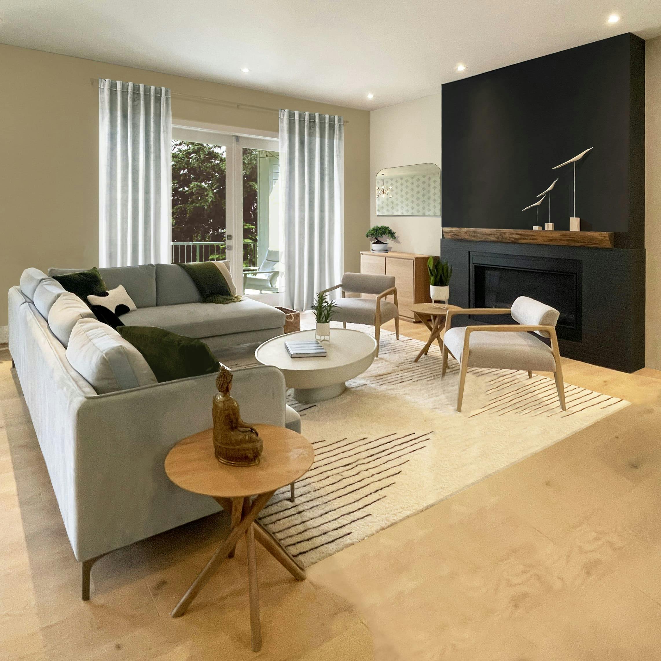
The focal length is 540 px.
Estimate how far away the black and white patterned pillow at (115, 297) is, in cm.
424.2
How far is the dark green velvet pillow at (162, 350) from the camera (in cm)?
191.9
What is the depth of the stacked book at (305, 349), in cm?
346.3
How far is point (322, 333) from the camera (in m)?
3.75
